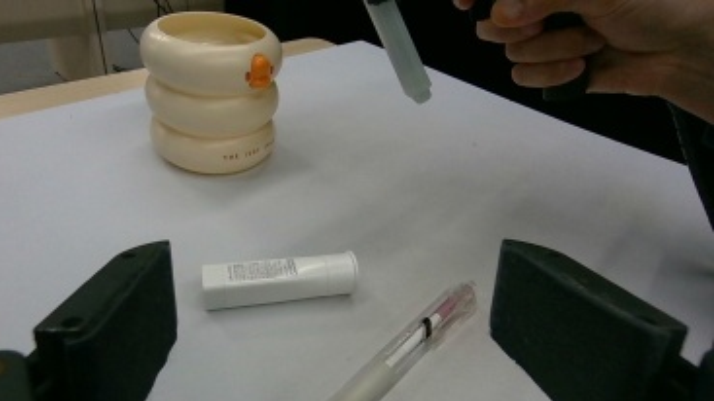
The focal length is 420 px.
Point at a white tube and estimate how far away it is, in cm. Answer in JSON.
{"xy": [279, 281], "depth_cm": 23.4}
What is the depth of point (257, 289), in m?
0.23
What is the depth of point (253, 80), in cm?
28.7
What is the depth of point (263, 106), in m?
0.31
